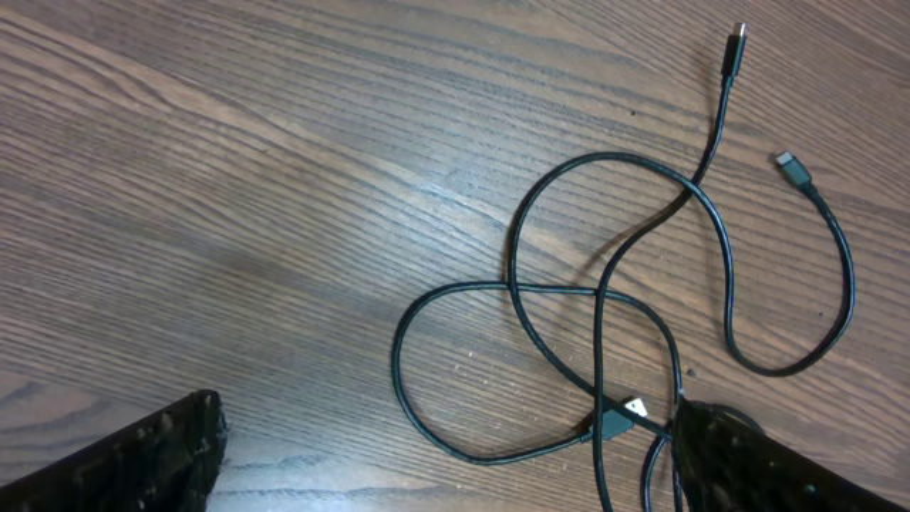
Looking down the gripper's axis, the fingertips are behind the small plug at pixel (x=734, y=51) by 256 mm.
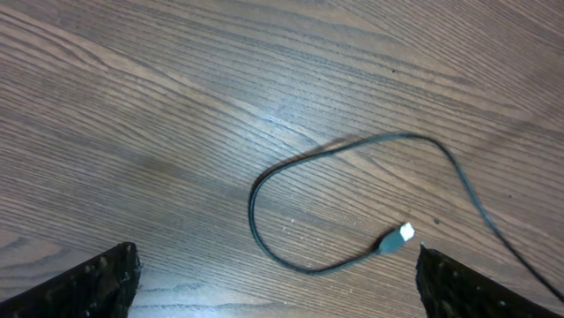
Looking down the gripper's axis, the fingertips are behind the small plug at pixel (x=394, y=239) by 160 mm.
